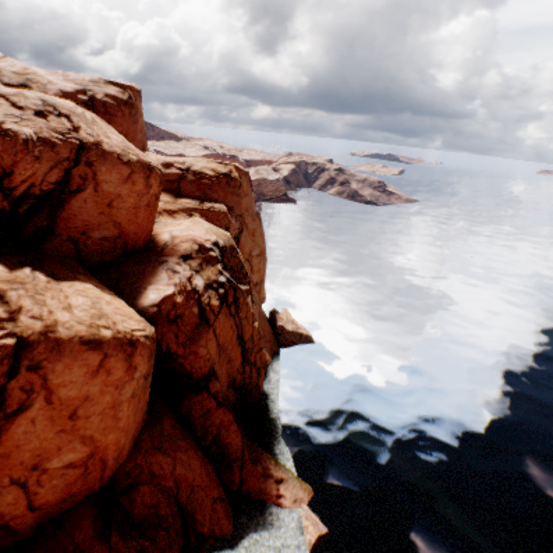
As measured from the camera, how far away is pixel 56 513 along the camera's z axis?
2510cm

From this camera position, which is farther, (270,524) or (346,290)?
(346,290)

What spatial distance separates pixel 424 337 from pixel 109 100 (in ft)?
160

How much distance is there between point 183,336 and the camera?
32.7 m

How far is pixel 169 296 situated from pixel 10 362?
471 inches

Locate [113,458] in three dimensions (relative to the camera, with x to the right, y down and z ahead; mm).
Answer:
(-9479, 10315, 26296)

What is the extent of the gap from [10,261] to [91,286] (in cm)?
515

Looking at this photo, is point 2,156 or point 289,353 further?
point 289,353

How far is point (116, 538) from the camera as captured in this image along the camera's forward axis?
79.7ft

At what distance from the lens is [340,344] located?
5793cm

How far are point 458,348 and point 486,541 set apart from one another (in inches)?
1146

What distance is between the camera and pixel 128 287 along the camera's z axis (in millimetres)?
32614

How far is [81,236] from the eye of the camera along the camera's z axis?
32427mm

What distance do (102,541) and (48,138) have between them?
24.2 m

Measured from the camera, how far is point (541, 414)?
5127 centimetres

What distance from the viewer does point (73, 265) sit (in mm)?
28274

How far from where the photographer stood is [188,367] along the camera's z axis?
32542 mm

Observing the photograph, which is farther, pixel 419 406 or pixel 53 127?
pixel 419 406

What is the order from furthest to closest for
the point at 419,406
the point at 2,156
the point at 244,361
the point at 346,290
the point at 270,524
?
the point at 346,290 > the point at 419,406 > the point at 244,361 > the point at 270,524 > the point at 2,156

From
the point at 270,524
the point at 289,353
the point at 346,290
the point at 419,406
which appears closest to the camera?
the point at 270,524

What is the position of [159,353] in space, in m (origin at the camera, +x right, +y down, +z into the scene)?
(-8.30, 5.23, 31.40)

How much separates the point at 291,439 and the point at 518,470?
18.8 metres

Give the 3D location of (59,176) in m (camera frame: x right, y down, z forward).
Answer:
(-15.31, -7.00, 29.00)
